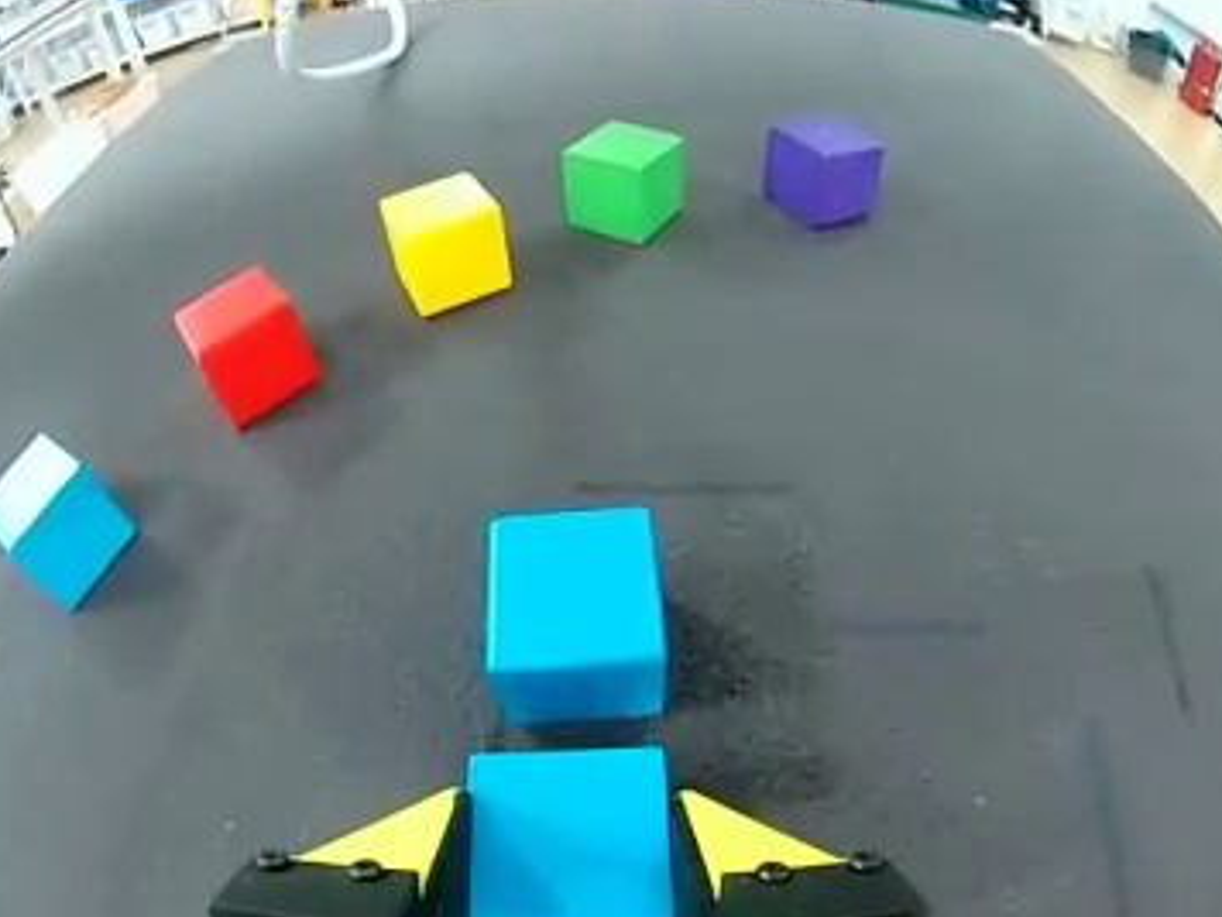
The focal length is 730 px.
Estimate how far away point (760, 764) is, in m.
0.134
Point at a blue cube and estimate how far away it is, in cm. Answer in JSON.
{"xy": [574, 619], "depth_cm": 12.1}
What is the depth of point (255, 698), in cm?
14.5
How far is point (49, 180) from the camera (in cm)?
194.1
